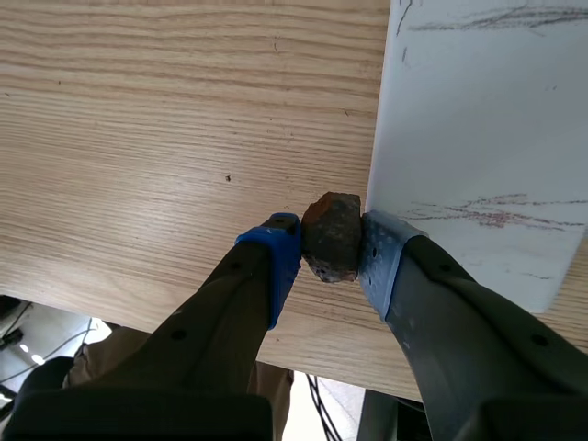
Lengthwise, the brown mineral comes in at around 34 millimetres.
The width of the brown mineral is 21 millimetres.
Relative to the camera, the brown mineral sits at a depth of 124 millimetres.
